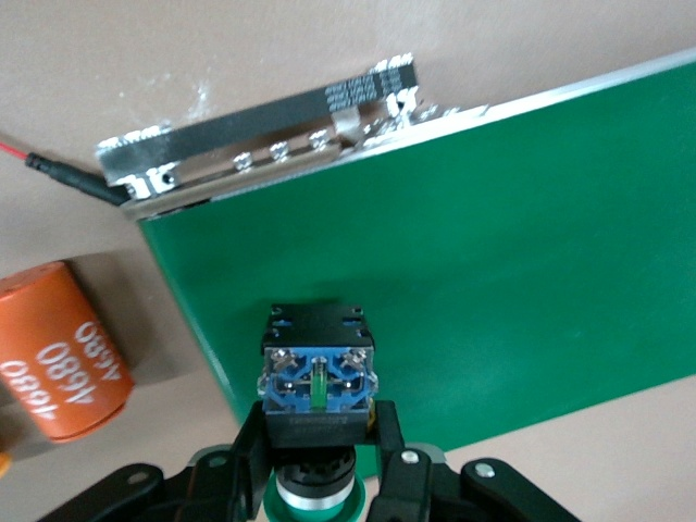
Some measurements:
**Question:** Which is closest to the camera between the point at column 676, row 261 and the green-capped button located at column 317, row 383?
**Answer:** The closer one is the green-capped button located at column 317, row 383.

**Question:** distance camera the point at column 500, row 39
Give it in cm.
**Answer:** I'd say 20.6 cm.

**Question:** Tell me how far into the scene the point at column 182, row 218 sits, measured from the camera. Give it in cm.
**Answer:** It's 15.1 cm away.

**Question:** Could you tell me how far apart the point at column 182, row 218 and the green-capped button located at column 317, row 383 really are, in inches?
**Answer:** They're about 3.0 in apart.

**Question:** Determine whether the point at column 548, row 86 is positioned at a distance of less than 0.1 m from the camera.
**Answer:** No.

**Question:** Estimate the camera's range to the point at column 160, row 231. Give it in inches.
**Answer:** 6.0 in or so.

